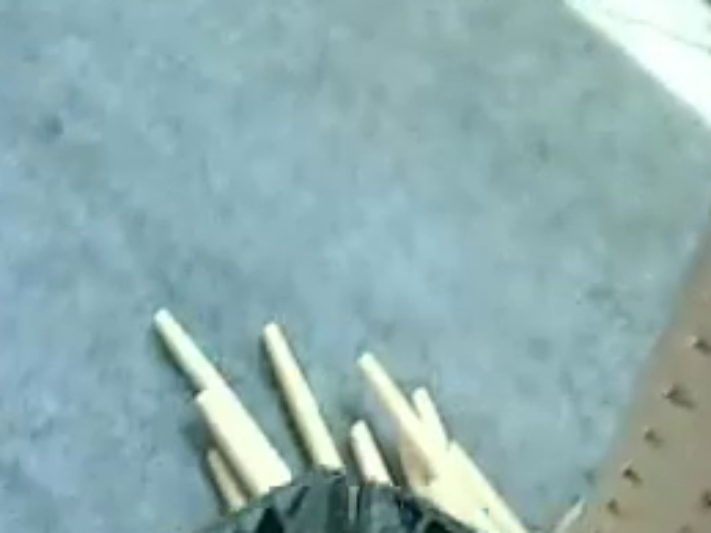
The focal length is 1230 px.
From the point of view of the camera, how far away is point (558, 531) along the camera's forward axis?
285mm

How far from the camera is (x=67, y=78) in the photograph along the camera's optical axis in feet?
1.202

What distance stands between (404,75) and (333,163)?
0.044 meters

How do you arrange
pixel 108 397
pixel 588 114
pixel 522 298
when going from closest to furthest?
1. pixel 108 397
2. pixel 522 298
3. pixel 588 114

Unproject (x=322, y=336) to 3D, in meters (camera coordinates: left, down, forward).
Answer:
(0.008, 0.018, 0.319)

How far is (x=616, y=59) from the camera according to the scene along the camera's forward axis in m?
0.395

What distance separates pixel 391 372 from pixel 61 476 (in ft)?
0.272

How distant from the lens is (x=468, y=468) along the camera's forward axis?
0.287m

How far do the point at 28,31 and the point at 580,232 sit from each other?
17.4 cm

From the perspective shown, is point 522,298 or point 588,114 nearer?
point 522,298

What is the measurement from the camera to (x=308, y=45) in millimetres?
385

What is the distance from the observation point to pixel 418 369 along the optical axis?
31.5 cm

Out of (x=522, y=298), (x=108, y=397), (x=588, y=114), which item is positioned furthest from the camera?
(x=588, y=114)

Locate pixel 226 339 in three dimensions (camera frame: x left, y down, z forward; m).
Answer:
(0.033, 0.018, 0.316)

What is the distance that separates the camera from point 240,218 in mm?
340

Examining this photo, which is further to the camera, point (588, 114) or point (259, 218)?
point (588, 114)

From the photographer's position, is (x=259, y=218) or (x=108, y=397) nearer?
(x=108, y=397)

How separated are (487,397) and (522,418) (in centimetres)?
1.1

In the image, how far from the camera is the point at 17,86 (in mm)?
362

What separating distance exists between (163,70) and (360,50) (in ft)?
0.200

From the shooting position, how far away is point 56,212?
33.5cm

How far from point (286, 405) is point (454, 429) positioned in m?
0.042

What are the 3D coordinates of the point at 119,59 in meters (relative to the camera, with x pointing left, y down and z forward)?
(0.070, -0.062, 0.373)
